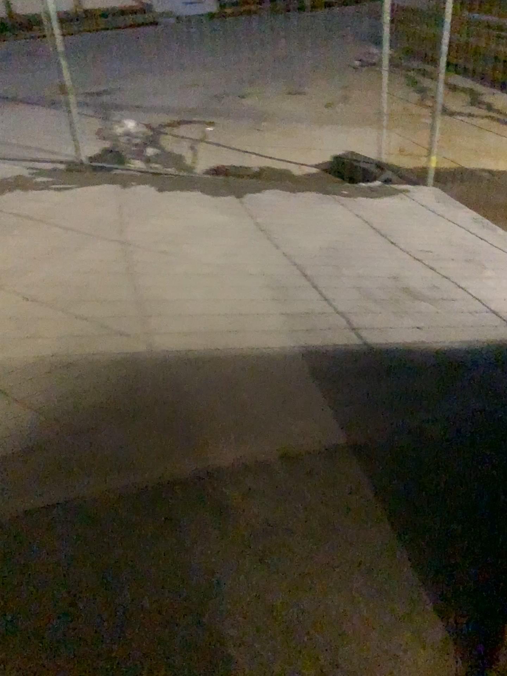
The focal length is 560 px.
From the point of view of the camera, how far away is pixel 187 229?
3986 mm

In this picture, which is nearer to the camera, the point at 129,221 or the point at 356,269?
the point at 356,269

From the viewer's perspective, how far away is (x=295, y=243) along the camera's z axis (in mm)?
3553

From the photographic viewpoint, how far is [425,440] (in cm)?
189

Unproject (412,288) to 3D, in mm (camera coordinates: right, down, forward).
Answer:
(815, -219, 2861)

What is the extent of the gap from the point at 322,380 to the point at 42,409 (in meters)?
1.14

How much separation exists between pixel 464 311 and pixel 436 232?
3.36ft

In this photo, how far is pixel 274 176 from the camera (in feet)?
15.5

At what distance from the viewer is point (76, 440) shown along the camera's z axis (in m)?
2.06

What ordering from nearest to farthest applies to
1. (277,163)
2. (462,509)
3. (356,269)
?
(462,509) < (356,269) < (277,163)

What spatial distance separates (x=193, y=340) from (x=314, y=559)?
4.32 ft

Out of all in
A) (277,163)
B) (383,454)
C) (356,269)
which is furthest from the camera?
(277,163)

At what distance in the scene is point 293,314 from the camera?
108 inches

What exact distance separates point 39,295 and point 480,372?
7.94 feet

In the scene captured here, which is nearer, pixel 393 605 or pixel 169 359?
pixel 393 605

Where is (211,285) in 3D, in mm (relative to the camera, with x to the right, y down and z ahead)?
(-230, -255, 3139)

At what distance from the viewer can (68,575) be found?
1.56 meters

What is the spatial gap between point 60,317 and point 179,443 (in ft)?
4.45

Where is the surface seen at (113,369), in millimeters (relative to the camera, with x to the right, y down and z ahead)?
(-613, 172, 2473)

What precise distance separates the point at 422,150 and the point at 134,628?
3647mm

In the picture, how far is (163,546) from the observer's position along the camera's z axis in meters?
1.62

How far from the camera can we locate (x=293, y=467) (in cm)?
184

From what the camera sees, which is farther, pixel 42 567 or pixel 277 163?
pixel 277 163
